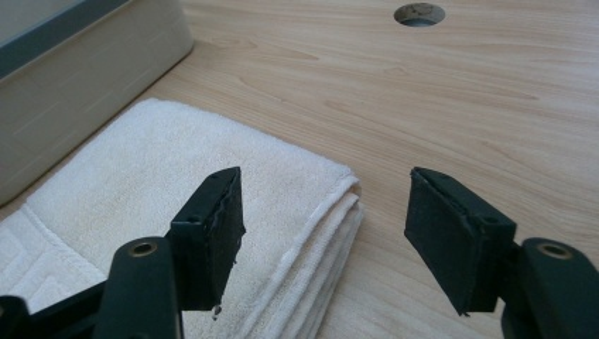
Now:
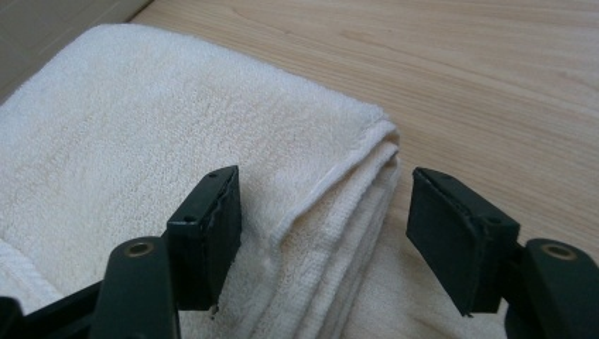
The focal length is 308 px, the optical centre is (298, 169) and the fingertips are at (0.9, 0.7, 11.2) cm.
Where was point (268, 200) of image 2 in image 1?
[272, 228]
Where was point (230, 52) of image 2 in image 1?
[245, 127]
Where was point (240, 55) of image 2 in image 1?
[253, 129]
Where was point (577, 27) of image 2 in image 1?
[496, 108]
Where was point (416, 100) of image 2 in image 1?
[380, 159]
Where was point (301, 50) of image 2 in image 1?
[295, 113]
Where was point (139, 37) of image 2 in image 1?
[180, 114]
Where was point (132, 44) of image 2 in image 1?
[175, 119]
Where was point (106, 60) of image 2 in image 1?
[157, 129]
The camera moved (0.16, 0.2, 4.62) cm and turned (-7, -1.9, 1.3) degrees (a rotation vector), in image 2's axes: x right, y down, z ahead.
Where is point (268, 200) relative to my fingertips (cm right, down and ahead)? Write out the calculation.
Match in image 1: (272, 228)
Lens distortion: small
Without the rotation = (272, 228) rotated by (7, 1.9, -1.3) degrees = (283, 190)
Disparity in x = 283 - 268 = 15 px
Pixels from centre = 283 - 298 = -15 px
Depth = (focal length × move right - pixels from centre × move ahead) / disparity = (308 × 0.16 - (-15) × 4.62) / 15 = (49.28 - (-69.3)) / 15 = 118.58 / 15 = 7.9 cm
Right of the camera = (x - centre x) × depth / focal length = (268 - 298) × 7.9 / 308 = -0.8 cm
Down from the camera = (y - centre y) × depth / focal length = (200 - 169) × 7.9 / 308 = 0.8 cm
From the fingertips = (right, down, depth) - fingertips = (-0.8, 0.8, 7.9) - (0.9, 0.7, 11.2) = (-1.7, 0.1, -3.3) cm
Between the fingers? maybe
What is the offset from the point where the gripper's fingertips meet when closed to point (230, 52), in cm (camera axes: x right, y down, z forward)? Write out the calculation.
Match in image 1: (245, 127)
Lens distortion: small
Without the rotation = (245, 127) rotated by (7, 1.9, -1.3) degrees = (253, 89)
Disparity in y = 89 - 52 = 37 px
Pixels from centre = 89 - 169 = -80 px
Depth = (focal length × move down - pixels from centre × move ahead) / disparity = (308 × 0.2 - (-80) × 4.62) / 37 = (61.6 - (-369.6)) / 37 = 431.2 / 37 = 11.7 cm
Right of the camera = (x - centre x) × depth / focal length = (230 - 298) × 11.7 / 308 = -2.6 cm
Down from the camera = (y - centre y) × depth / focal length = (52 - 169) × 11.7 / 308 = -4.4 cm
From the fingertips = (right, down, depth) - fingertips = (-2.6, -4.4, 11.7) - (0.9, 0.7, 11.2) = (-3.5, -5.1, 0.5) cm
Between the fingers? no
